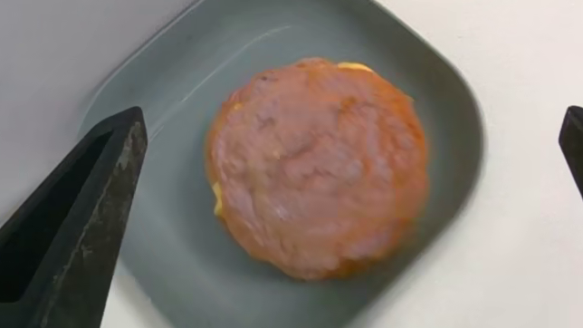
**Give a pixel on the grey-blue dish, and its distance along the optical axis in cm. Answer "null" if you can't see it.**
(444,82), 21.6 centimetres

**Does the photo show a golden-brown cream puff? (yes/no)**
yes

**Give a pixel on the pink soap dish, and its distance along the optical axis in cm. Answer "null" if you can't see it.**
null

